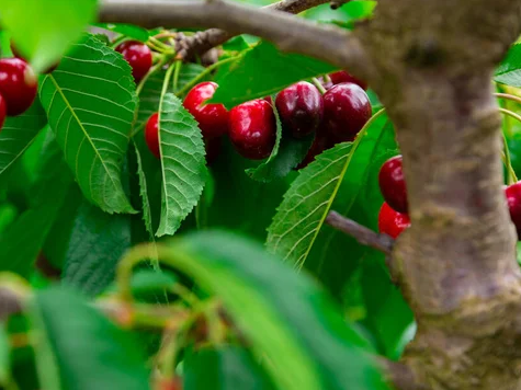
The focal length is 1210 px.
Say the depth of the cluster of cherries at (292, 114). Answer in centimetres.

Estimated at 42.2 cm.

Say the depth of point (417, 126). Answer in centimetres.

Estimated at 32.1 cm.

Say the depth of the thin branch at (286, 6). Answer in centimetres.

Estimated at 43.3 cm.

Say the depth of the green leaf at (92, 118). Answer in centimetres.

Estimated at 43.2 cm.

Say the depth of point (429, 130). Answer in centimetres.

Estimated at 32.0 cm.

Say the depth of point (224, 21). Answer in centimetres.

Estimated at 31.7 cm.

